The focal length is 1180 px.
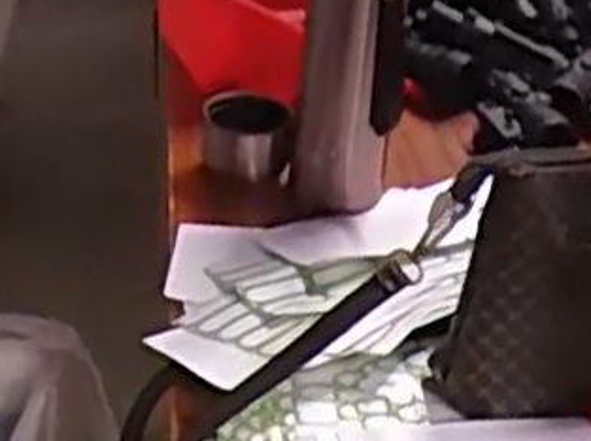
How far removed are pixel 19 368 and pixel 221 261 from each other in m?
0.318

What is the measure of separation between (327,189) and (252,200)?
5.5cm

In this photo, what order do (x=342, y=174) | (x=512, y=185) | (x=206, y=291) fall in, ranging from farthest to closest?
(x=342, y=174) → (x=206, y=291) → (x=512, y=185)

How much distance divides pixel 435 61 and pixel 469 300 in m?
0.415

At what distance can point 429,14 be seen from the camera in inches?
42.05

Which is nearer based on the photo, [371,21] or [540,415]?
[540,415]

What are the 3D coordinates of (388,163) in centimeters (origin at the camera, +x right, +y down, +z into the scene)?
(6.6, -4.1, 83.8)

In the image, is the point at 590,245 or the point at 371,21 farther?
the point at 371,21

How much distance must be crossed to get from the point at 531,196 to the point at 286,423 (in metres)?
0.178

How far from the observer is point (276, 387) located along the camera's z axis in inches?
25.17

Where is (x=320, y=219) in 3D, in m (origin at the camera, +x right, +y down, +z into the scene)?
(0.017, -0.001, 0.834)

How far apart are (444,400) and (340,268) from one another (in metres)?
0.137

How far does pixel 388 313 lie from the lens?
0.682 metres

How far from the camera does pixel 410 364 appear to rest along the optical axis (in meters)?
0.670

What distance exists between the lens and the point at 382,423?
0.616 metres

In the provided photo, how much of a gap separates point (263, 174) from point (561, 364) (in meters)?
0.310

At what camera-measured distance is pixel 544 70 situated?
1.006 meters

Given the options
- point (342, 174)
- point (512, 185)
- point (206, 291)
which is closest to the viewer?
point (512, 185)

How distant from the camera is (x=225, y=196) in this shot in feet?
2.745

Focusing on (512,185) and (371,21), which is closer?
(512,185)

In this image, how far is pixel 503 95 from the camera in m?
0.928

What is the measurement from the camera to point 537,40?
3.352ft

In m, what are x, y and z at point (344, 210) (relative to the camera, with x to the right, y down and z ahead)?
(0.035, -0.007, 0.850)
